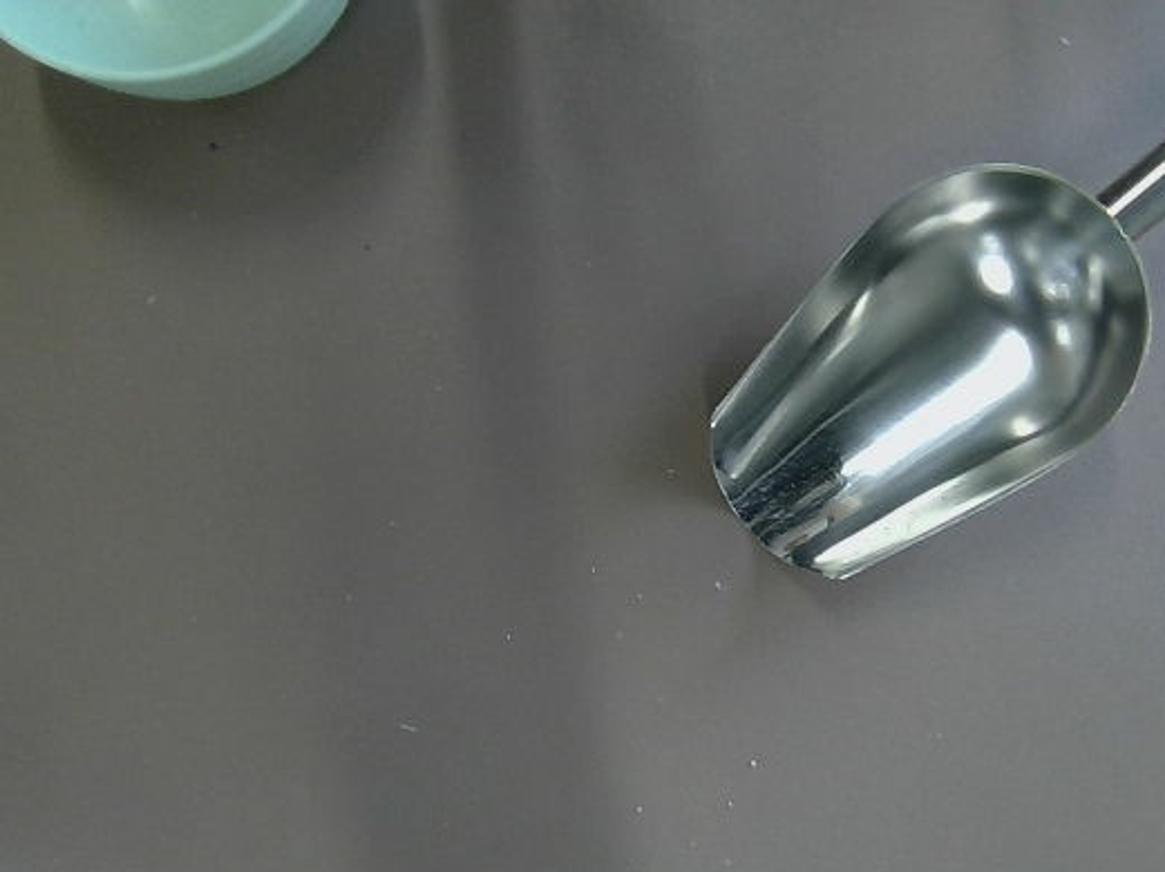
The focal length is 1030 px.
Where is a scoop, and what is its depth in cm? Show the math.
Location: (940, 370)
Opposite edges: (959, 172), (1141, 354)
Size in pixels = sqrt((1141 - 959)^2 + (354 - 172)^2) = 257 px
True size: about 7.9 cm
Distance from the camera = focal length * true size / size in pixels = 1030 * 7.9 / 257 = 31.7 cm
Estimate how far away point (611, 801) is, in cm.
35.8
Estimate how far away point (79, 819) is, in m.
0.360
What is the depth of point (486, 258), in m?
0.360
